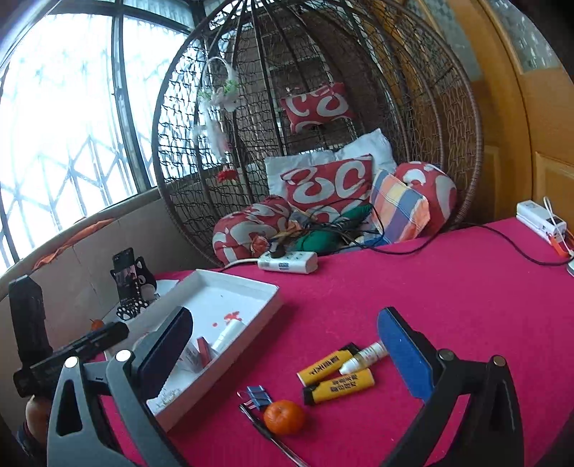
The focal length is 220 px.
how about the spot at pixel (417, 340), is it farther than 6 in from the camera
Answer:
No.
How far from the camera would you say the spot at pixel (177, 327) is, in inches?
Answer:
3.6 in.
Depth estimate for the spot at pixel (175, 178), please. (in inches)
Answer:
26.5 in.
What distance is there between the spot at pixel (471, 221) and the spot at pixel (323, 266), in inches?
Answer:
15.8 in.
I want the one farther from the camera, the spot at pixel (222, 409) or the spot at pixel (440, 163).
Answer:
The spot at pixel (440, 163).
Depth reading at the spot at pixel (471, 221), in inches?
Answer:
15.8 in.
